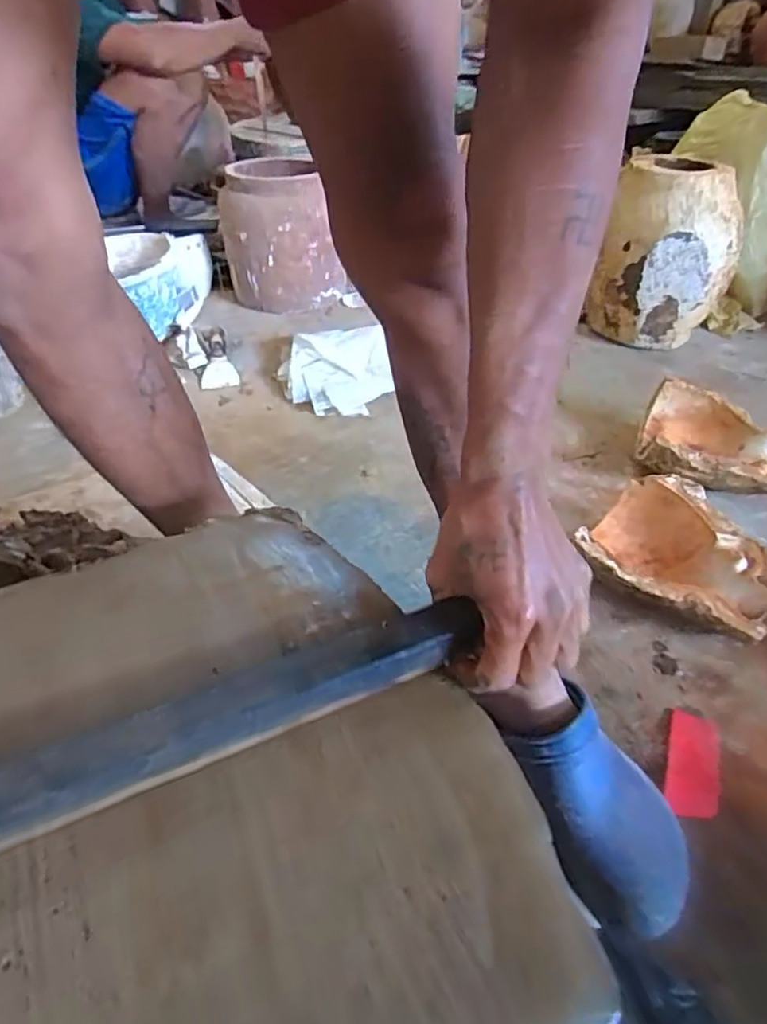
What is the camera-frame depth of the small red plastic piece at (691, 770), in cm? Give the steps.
Opposite edges: (696, 715), (689, 818)
True size across the line of sight: about 10.2 cm
Size in the image = sqrt((696 - 689)^2 + (818 - 715)^2) = 103 px
Focal length: about 620 px
Depth = focal length * true size / size in the image = 620 * 10.2 / 103 = 61.4 cm
